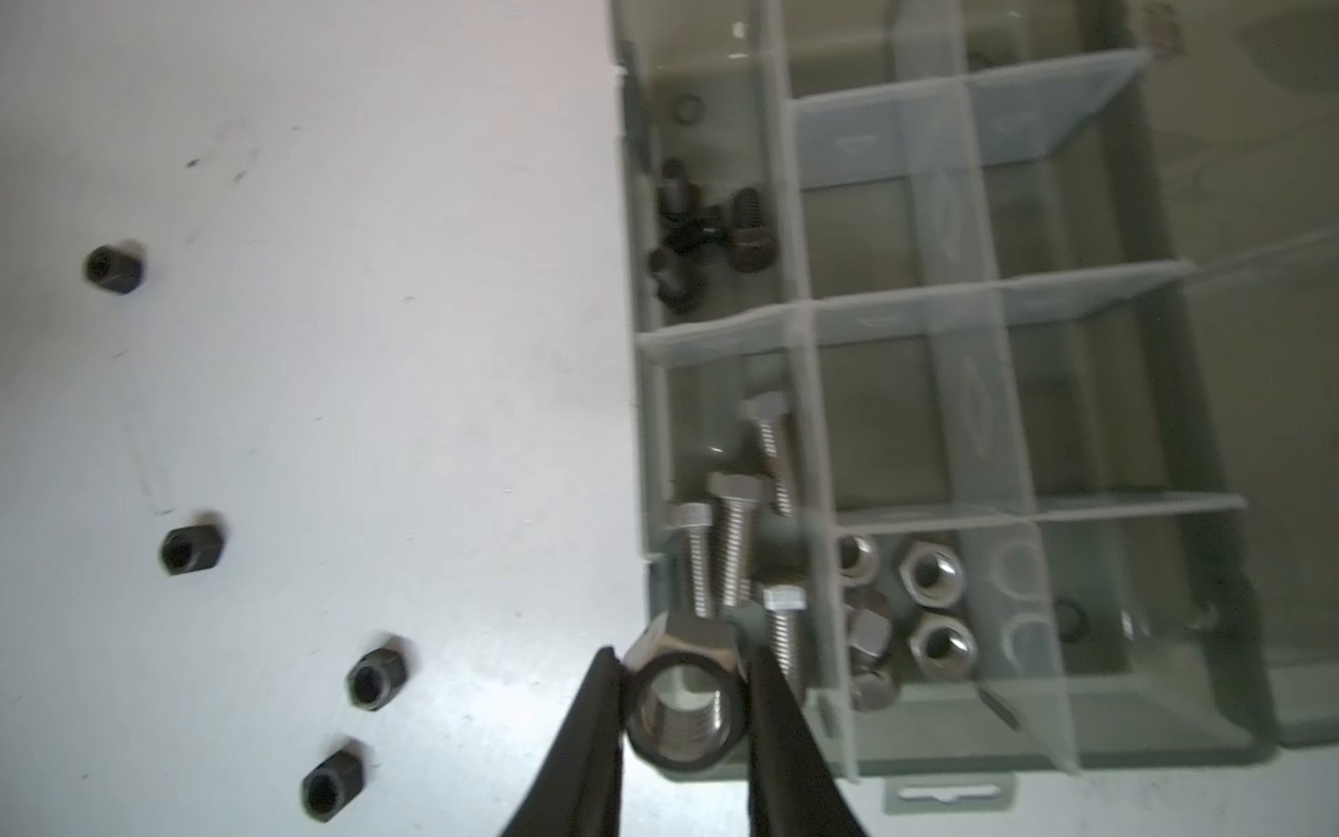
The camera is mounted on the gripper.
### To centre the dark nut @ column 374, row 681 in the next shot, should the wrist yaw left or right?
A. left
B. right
A. left

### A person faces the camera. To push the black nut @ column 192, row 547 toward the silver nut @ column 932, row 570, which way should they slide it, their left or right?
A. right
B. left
B. left

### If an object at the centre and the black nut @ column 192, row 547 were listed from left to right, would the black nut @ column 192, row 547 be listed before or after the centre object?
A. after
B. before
B. before

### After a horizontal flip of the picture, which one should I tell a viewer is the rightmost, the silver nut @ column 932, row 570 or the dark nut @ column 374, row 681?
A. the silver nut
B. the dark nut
B. the dark nut

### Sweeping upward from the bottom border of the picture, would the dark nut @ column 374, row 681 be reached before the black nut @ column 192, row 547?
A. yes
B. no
A. yes

